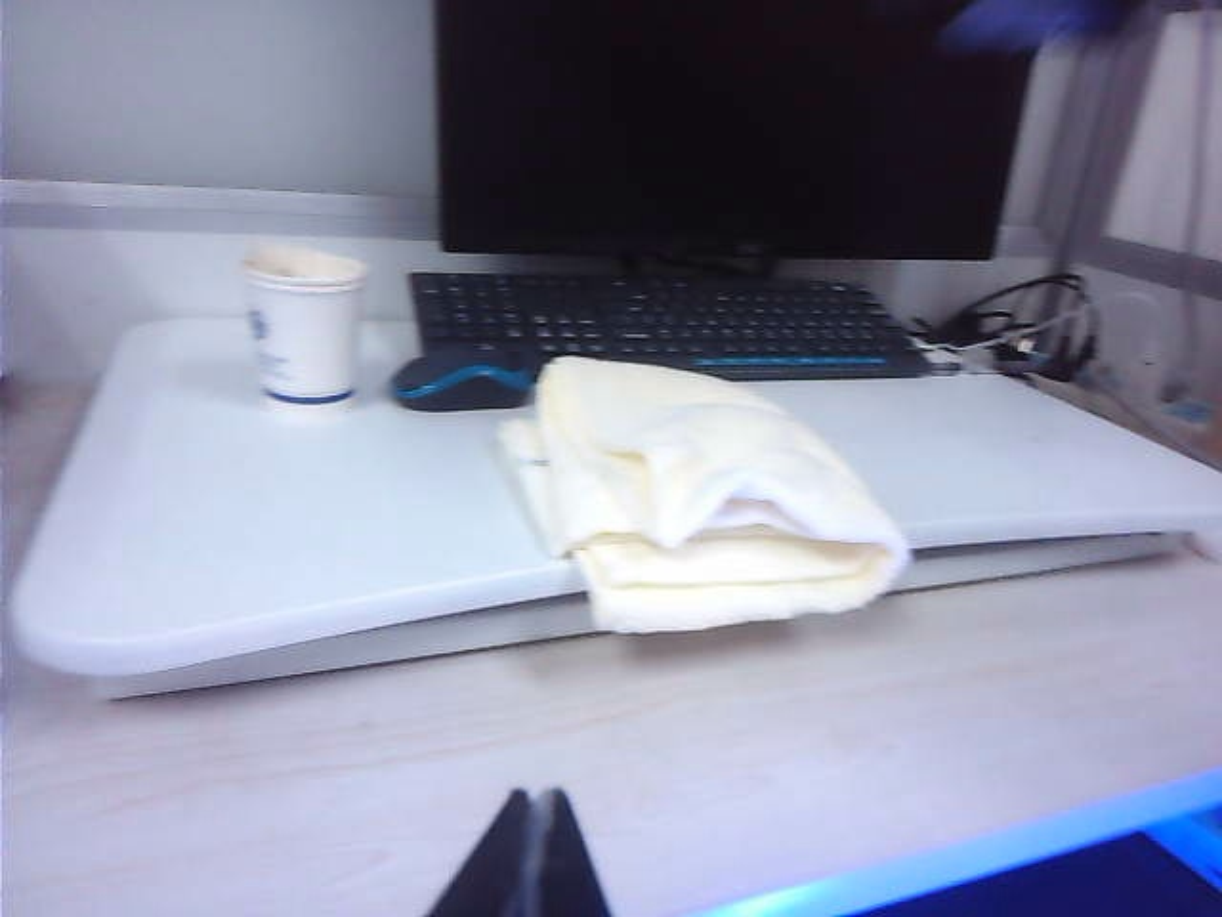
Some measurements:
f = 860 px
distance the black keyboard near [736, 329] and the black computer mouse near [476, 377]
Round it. 25 cm
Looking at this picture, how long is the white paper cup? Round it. 10 cm
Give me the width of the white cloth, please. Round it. 18 cm
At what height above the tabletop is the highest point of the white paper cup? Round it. 14 cm
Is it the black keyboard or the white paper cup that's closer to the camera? the white paper cup
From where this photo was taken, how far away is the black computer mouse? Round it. 58 cm
